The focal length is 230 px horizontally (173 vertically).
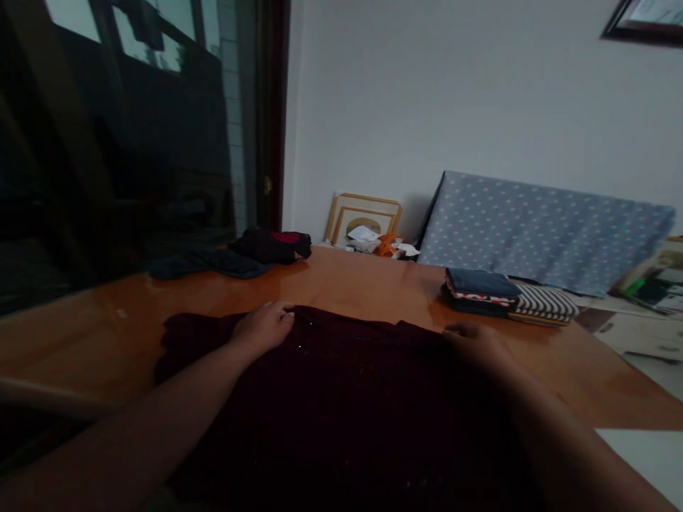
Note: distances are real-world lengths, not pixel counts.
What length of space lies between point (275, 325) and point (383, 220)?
130.7 centimetres

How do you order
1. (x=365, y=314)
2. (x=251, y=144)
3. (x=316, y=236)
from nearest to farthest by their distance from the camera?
(x=365, y=314)
(x=251, y=144)
(x=316, y=236)

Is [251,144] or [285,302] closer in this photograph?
[285,302]

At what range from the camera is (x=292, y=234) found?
2.677ft

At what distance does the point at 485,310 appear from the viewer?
0.552 metres

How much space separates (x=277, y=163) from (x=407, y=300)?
4.065ft

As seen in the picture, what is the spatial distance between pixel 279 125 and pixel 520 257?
5.683 ft

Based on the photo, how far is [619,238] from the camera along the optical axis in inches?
47.41

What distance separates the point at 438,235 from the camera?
136.1 cm

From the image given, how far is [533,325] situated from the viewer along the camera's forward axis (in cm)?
55.5

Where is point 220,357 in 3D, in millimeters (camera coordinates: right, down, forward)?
(-160, 182, 318)

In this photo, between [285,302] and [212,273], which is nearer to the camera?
[285,302]

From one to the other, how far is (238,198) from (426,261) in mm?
1305

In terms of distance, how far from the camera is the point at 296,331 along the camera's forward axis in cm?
44.2

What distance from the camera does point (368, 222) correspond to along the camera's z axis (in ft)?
5.209

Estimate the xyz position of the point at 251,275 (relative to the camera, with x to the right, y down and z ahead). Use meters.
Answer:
(-0.246, 0.072, 0.660)

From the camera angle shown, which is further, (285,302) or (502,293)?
(502,293)

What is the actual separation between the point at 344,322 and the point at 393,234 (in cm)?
118.7

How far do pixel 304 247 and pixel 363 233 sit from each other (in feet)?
2.732

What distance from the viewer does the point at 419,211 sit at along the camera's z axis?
1.446 metres

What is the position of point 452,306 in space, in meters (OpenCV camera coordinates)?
(0.309, 0.185, 0.592)

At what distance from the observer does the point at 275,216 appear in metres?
1.488

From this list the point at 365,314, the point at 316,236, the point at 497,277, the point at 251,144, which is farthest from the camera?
the point at 316,236
